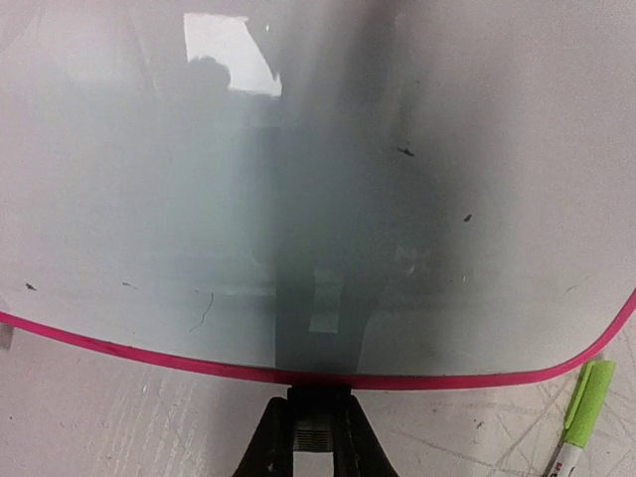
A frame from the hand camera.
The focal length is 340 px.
The distance between the lens and the marker at [592, 375] is 0.112 metres.
Aiming the tool tip at the marker at [592, 375] without moving forward requires 0.127 metres right and 0.018 metres down.
